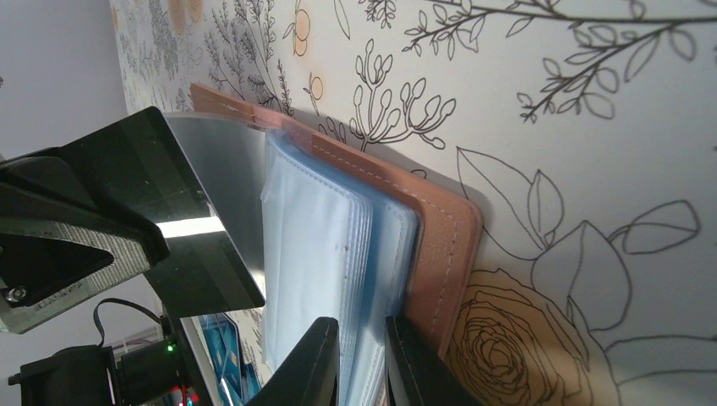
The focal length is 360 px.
Along the viewing direction, how far away is pixel (474, 181)? Measure in millimeters.
Answer:
73
Along the viewing direction, how far away is pixel (391, 196)? Measure in millimeters.
Answer:
91
Along the viewing direction, how far away is the dark credit card seen at (207, 203)? Measure in millimeters.
Answer:
138
